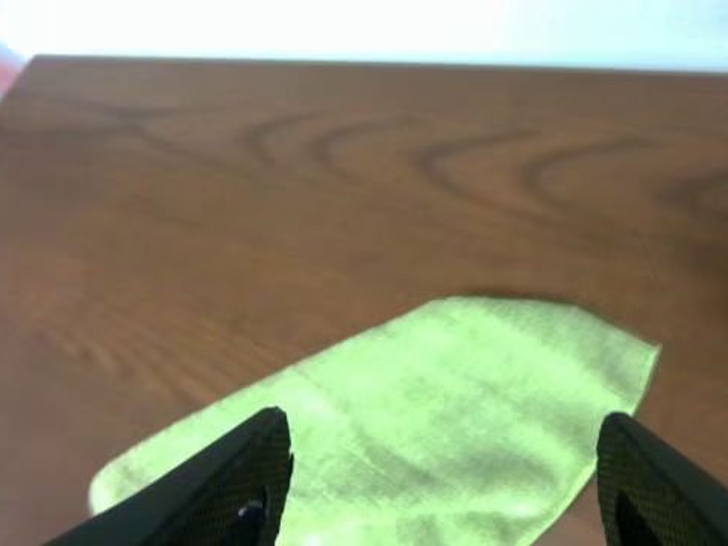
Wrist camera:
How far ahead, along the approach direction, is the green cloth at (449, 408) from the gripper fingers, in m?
0.180 m.

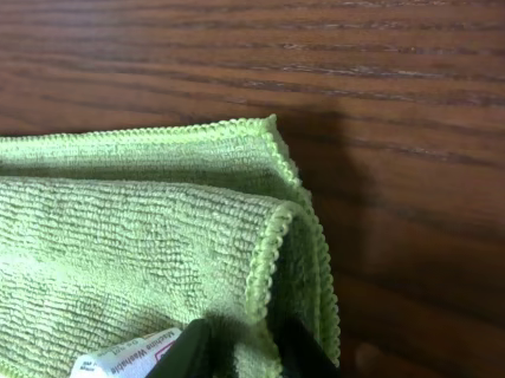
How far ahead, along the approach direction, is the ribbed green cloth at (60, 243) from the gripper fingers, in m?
0.030 m.

